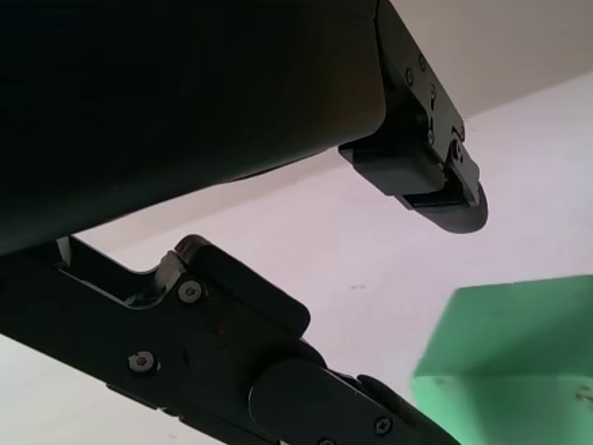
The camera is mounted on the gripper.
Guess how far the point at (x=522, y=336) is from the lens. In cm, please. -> 12.5
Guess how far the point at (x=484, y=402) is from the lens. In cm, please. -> 12.1
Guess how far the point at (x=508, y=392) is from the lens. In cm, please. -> 11.6
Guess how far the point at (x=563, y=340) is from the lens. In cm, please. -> 11.9
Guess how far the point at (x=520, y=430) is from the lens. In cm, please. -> 12.0
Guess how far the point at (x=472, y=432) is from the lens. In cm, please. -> 12.7
